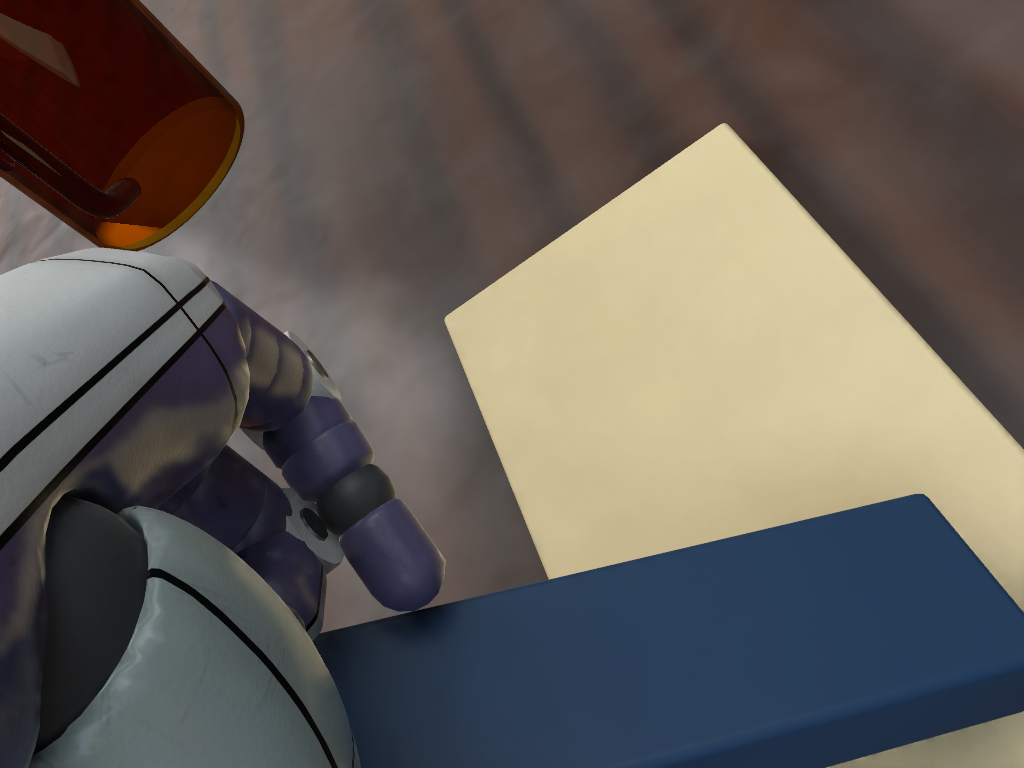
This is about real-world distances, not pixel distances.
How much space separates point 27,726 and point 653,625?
4.59 inches

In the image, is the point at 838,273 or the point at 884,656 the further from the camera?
the point at 838,273

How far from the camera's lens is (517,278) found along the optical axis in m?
0.311

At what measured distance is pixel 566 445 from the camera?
26.7cm

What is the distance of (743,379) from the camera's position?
24.9 cm

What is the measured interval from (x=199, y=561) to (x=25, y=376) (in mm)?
22

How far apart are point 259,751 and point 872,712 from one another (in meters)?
0.110

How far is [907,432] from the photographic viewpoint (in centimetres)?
22.0

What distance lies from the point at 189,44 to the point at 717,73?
0.369 metres

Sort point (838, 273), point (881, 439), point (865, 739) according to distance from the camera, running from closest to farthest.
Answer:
point (865, 739)
point (881, 439)
point (838, 273)

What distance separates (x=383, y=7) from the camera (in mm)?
472

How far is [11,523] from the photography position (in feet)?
0.231

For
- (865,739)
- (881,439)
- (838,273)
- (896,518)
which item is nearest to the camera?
(865,739)

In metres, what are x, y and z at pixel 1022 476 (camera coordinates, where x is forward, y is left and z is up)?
(0.202, -0.107, -0.019)

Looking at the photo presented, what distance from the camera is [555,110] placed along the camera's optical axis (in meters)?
0.362

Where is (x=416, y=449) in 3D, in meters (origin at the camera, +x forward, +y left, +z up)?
(0.310, 0.031, -0.021)

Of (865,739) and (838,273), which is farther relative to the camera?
(838,273)

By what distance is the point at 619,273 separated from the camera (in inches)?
11.40

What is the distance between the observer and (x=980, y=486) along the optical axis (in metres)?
0.206

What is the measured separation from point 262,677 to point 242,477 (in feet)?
0.237

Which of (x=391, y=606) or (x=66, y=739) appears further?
(x=391, y=606)

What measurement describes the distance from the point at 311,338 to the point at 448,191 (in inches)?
3.02

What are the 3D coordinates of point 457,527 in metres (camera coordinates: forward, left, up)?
(0.285, 0.016, -0.042)
